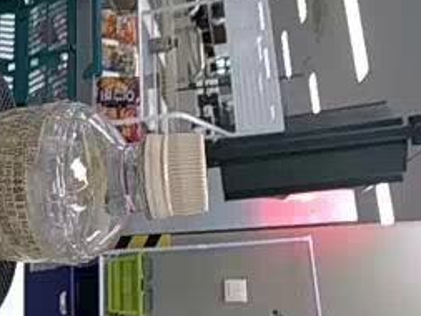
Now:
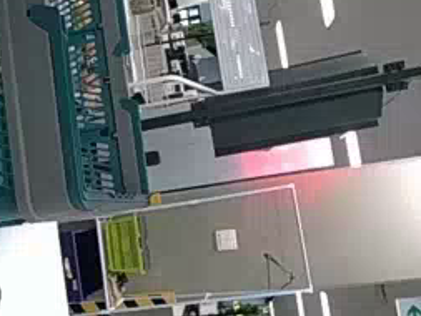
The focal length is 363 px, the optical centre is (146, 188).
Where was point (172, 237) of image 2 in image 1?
[178, 281]
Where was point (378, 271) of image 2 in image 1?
out of view
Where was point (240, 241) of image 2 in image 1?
[250, 294]
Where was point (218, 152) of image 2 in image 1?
[229, 195]
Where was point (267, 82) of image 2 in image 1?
[281, 127]
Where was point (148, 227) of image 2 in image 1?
[154, 268]
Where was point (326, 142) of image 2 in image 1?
[350, 195]
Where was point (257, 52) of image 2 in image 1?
[272, 96]
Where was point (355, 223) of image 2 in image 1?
[378, 286]
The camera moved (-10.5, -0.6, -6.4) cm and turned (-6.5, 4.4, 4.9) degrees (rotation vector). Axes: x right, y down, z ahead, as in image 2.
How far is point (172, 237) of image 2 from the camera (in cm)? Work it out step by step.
Same point in image 1: (178, 281)
Lens distortion: small
With the camera's turn undone = (178, 281) rotated by (6.5, -4.4, -4.9) degrees = (156, 236)
Shift in x = 156 - 172 = -16 px
Pixels from centre = 156 - 146 = 10 px
Depth = (focal length * move right - pixels from centre * move ahead) / shift = (363 * (-10.5) - 10 * (-6.4)) / (-16) = (-3811.5 - (-64)) / (-16) = -3747.5 / (-16) = 234.2 cm
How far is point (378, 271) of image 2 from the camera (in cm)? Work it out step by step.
Same point in image 1: out of view, so can't triangulate
Depth ≈ 207.3 cm
